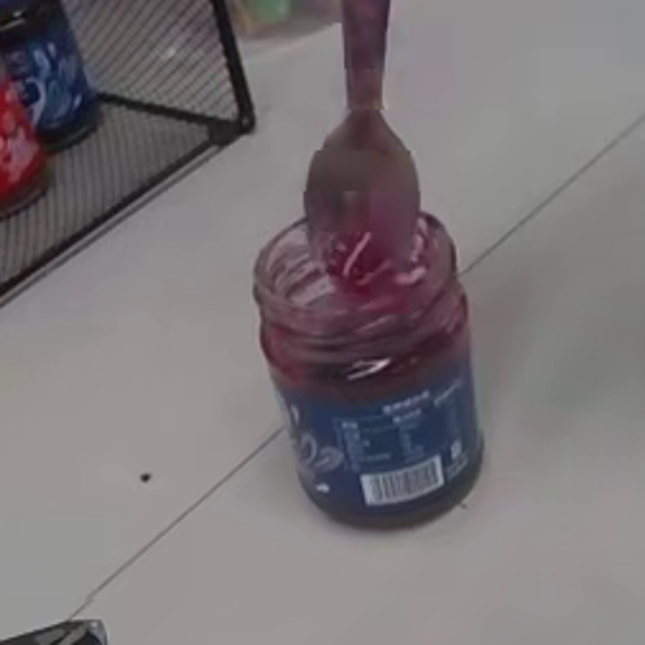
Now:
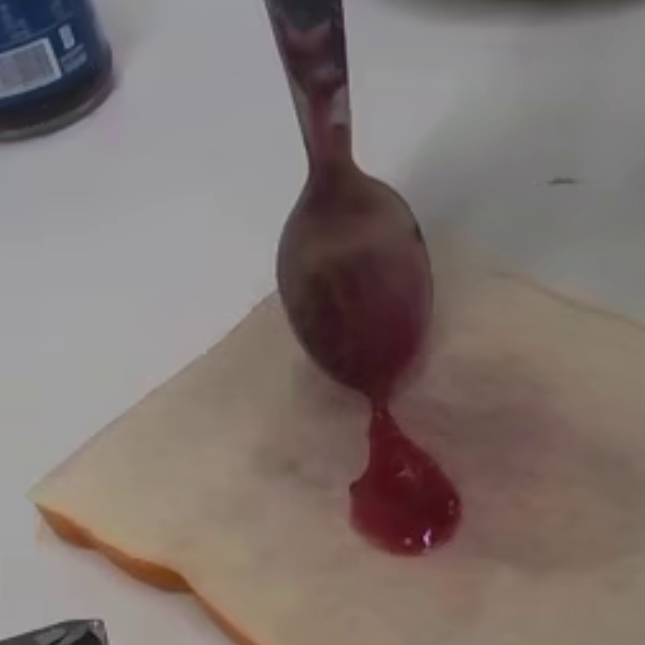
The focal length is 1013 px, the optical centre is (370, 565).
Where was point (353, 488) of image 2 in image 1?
out of view
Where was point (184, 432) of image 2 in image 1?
out of view
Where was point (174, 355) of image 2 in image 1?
out of view
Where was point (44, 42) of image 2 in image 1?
[435, 459]
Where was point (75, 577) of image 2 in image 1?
out of view
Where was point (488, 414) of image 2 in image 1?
out of view
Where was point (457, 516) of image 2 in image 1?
out of view
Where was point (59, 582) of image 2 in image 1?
out of view
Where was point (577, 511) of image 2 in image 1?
out of view
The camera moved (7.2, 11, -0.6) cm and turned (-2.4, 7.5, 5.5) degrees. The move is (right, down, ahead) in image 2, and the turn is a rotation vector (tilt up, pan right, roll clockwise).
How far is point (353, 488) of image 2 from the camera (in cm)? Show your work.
Same point in image 1: out of view, so can't triangulate
Depth by eye: about 18.9 cm
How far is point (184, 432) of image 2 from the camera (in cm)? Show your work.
Same point in image 1: out of view, so can't triangulate
Depth by eye: about 20.4 cm
